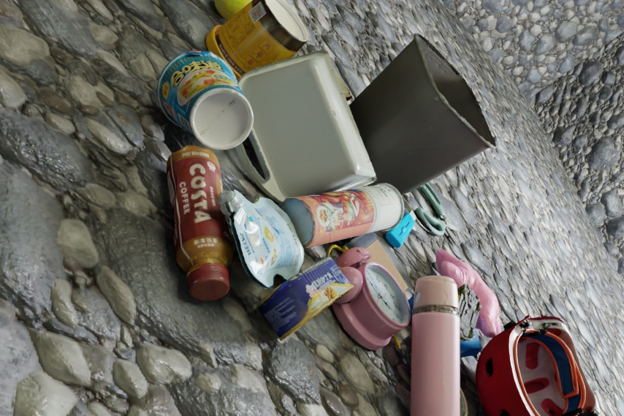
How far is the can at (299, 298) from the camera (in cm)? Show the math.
Edge pixels: (267, 322), (340, 269)
True size across the view: about 10.5 cm
Size in pixels = sqrt((340 - 267)^2 + (322 - 269)^2) = 90 px
Focal length: about 670 px
Depth = focal length * true size / size in pixels = 670 * 10.5 / 90 = 78.2 cm
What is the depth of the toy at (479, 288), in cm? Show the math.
Edge pixels: (441, 249), (499, 333)
True size across the view: about 18.4 cm
Size in pixels = sqrt((499 - 441)^2 + (333 - 249)^2) = 102 px
Depth = focal length * true size / size in pixels = 670 * 18.4 / 102 = 120.9 cm
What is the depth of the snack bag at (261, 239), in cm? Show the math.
Edge pixels: (227, 190), (270, 287)
True size across the view: about 12.0 cm
Size in pixels = sqrt((270 - 227)^2 + (287 - 190)^2) = 106 px
Depth = focal length * true size / size in pixels = 670 * 12.0 / 106 = 75.8 cm
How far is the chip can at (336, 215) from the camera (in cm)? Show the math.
Edge pixels: (291, 221), (403, 202)
True size across the view: about 15.8 cm
Size in pixels = sqrt((403 - 291)^2 + (221 - 202)^2) = 114 px
Depth = focal length * true size / size in pixels = 670 * 15.8 / 114 = 92.9 cm
